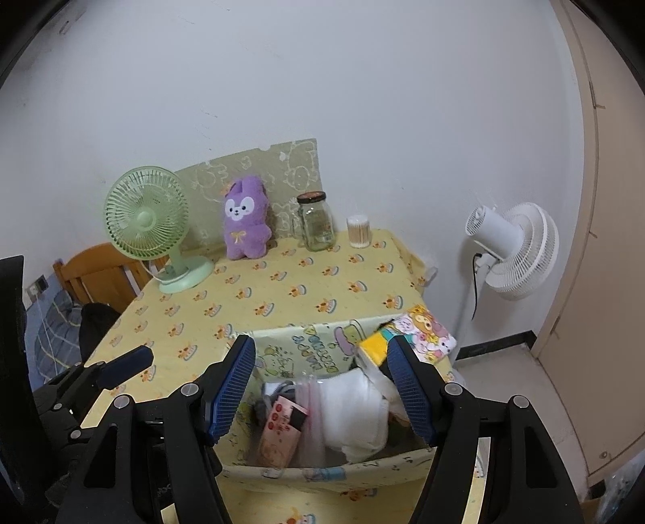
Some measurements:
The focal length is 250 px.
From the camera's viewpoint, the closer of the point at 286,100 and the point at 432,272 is the point at 286,100.
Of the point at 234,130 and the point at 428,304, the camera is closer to the point at 234,130.
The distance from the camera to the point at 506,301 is 33.9 inches.
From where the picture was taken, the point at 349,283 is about 19.2 inches away.
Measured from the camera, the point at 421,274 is 30.0 inches away.
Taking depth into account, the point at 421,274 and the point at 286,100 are 26.0 inches apart.
